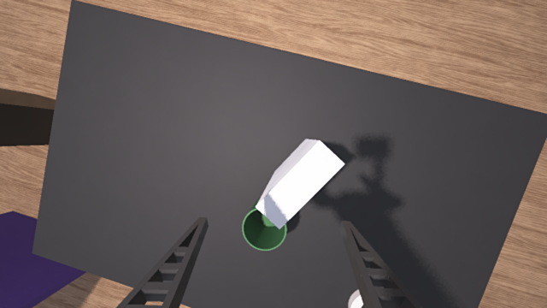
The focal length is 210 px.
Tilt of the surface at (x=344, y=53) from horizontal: 0 deg
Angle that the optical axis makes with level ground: 83 deg
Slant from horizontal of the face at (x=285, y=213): 0 deg
